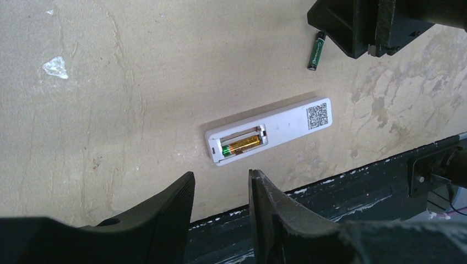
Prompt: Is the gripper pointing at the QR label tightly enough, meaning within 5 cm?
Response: No.

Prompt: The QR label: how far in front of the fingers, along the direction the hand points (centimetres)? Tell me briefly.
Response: The QR label: 11.6 cm.

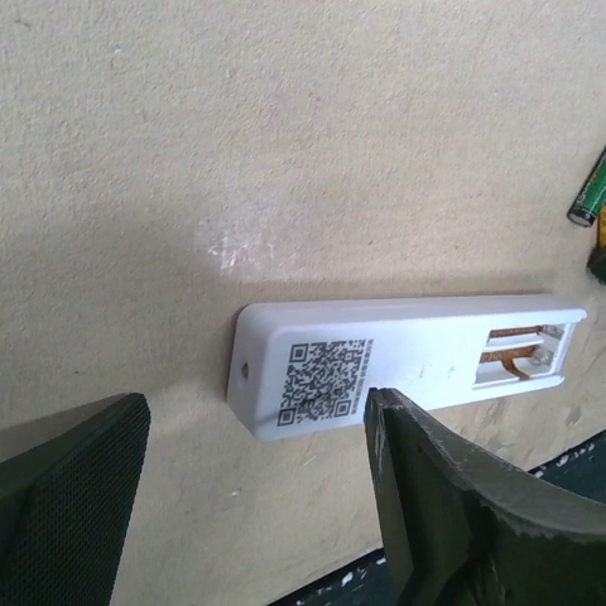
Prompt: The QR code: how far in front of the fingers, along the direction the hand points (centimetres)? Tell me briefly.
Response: The QR code: 0.9 cm.

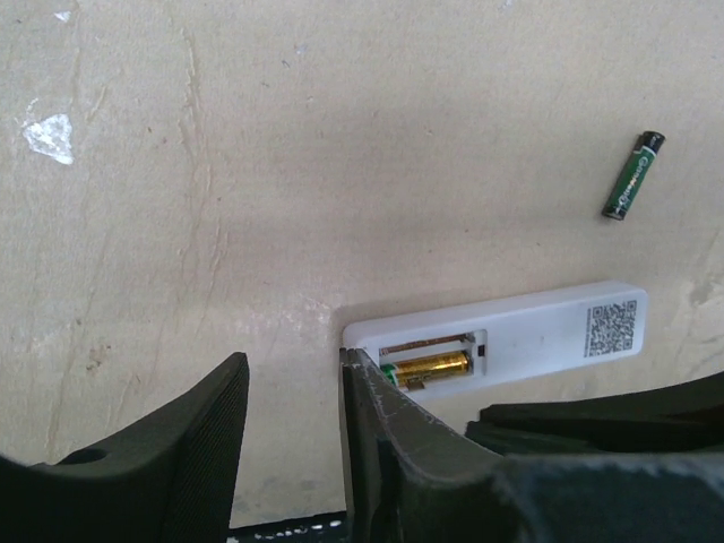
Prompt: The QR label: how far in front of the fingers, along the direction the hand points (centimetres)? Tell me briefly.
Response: The QR label: 5.7 cm.

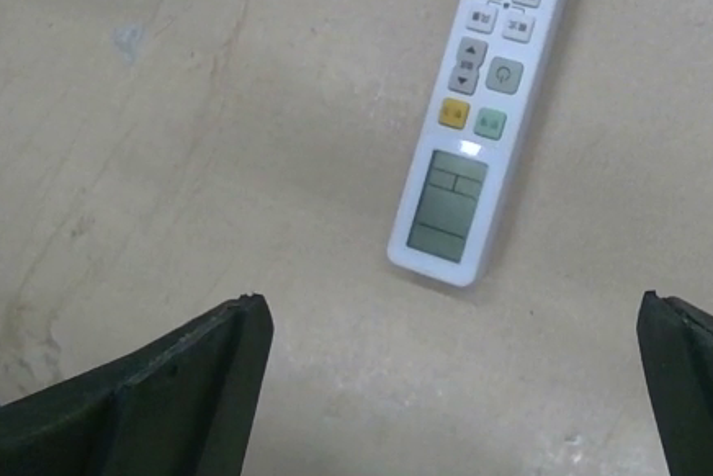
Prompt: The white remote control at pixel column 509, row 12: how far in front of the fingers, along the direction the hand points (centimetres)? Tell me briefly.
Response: The white remote control: 13.6 cm.

